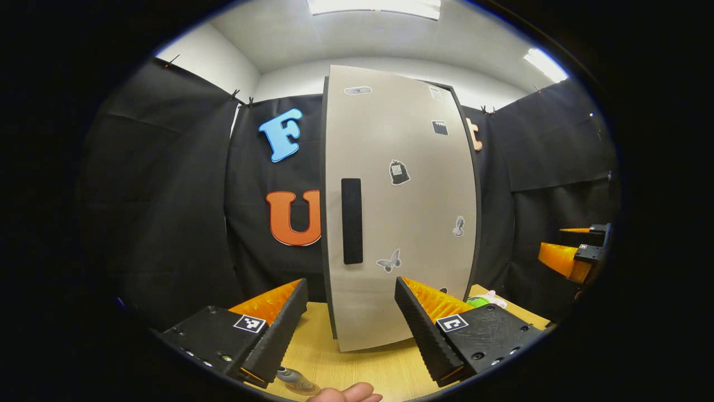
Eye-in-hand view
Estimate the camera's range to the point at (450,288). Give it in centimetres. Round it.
33 centimetres
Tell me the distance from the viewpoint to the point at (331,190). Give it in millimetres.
295 millimetres
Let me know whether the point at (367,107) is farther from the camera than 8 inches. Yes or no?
yes
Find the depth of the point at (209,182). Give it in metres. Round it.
0.64 metres
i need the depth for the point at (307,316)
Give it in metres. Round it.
0.60 metres
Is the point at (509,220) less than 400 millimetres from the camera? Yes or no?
no
